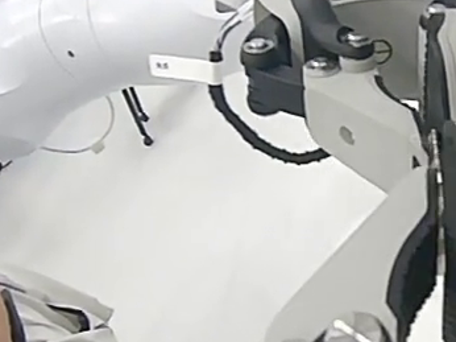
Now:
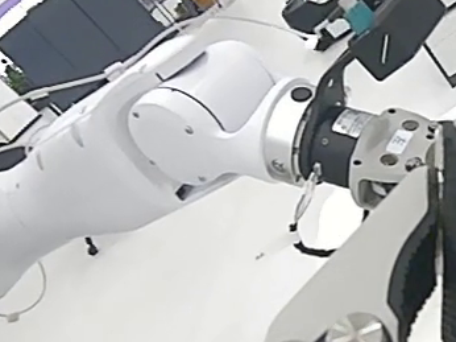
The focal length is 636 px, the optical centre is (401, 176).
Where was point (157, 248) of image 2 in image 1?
[209, 138]
